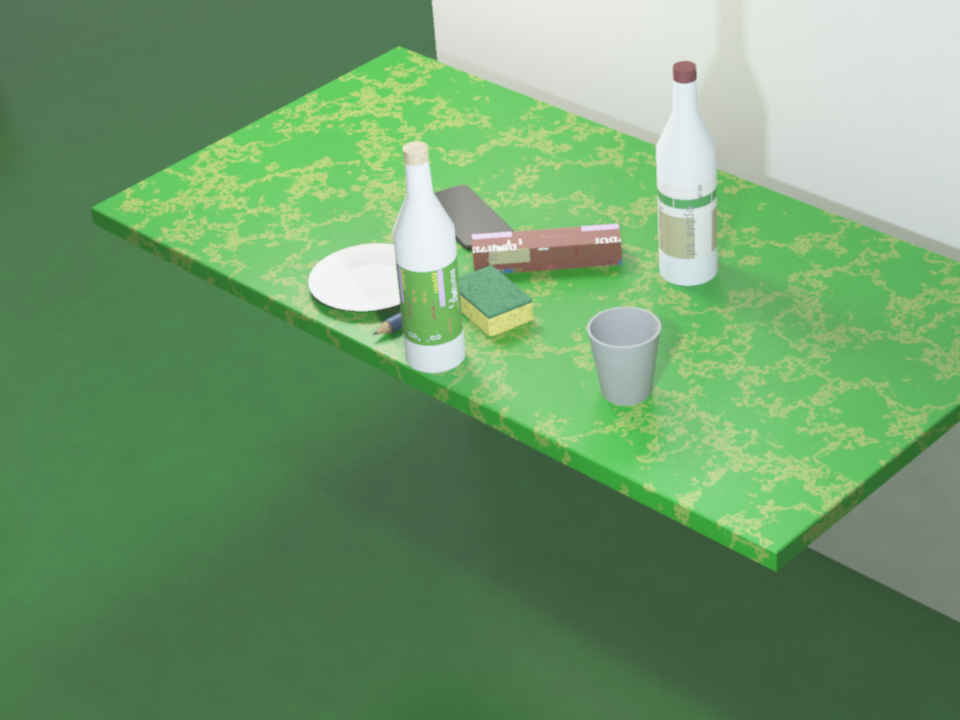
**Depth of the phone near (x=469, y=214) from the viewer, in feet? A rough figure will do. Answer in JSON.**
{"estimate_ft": 10}

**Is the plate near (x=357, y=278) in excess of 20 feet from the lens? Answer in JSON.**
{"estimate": false}

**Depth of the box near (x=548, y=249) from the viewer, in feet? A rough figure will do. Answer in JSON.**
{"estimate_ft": 10}

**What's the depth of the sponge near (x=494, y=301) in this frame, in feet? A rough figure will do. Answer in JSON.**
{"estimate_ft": 10}

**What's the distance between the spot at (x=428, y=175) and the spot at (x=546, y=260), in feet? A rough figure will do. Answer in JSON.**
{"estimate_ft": 1}

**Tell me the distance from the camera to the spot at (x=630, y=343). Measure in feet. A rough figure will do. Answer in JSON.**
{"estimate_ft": 9}

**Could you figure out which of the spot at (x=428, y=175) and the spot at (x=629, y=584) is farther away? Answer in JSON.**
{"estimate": "spot at (x=629, y=584)"}

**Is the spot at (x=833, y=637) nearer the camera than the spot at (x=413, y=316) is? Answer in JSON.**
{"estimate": false}

